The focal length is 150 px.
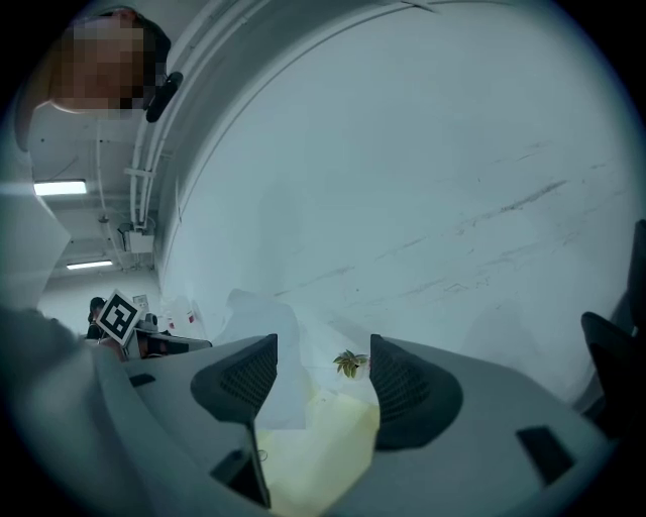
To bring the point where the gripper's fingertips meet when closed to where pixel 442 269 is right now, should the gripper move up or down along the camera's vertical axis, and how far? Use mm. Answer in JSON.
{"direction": "up", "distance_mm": 30}

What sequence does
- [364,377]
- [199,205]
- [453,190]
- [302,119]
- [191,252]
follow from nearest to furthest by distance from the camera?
1. [453,190]
2. [364,377]
3. [302,119]
4. [199,205]
5. [191,252]

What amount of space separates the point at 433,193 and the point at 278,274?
529 mm

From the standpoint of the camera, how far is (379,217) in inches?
14.08

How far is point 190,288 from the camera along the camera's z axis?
1139 mm

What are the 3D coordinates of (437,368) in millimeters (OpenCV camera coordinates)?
(47, 45, 46)

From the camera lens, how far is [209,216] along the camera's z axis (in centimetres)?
81.3

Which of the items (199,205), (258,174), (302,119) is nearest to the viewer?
(302,119)

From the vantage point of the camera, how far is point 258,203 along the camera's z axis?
567mm

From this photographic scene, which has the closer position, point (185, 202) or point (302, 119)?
point (302, 119)

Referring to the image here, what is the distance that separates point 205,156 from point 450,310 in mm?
1587

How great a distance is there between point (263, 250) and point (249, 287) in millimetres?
196

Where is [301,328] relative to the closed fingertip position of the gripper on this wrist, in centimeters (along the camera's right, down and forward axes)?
(-7.1, 19.3, 39.8)

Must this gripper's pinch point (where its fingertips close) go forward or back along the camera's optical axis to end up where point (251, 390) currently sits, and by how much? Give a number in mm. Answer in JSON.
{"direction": "back", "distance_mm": 43}

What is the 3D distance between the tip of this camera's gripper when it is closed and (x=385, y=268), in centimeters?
30.1

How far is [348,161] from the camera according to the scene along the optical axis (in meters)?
0.380

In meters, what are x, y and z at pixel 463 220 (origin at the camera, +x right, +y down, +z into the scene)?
(0.310, -0.085, 0.261)

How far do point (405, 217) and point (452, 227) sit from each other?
0.365ft

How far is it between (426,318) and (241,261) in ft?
2.364

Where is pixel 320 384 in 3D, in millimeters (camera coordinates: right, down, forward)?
(-12, 474, 481)

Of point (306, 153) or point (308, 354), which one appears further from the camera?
point (308, 354)

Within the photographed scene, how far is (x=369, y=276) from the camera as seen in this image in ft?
1.247

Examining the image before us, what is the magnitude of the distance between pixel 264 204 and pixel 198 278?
0.940m

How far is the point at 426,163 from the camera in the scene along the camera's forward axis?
286mm

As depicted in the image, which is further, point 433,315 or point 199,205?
point 199,205

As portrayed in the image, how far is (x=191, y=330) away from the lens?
1007 millimetres

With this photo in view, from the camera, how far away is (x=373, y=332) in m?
0.380
